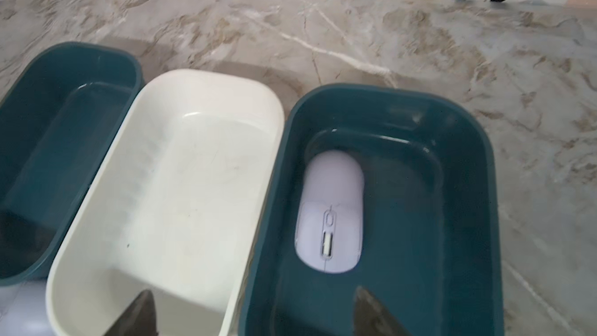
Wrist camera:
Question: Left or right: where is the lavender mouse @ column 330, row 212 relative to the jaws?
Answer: It's right for the lavender mouse @ column 330, row 212.

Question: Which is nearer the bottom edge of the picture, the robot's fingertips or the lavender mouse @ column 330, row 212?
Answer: The robot's fingertips are nearer the bottom of the picture than the lavender mouse @ column 330, row 212.

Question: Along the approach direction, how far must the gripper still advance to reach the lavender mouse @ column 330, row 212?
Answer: Close to 5.6 inches.

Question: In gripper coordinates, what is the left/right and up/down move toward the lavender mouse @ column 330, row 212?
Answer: Move the gripper 2.5 inches to the right and 3.2 inches down.

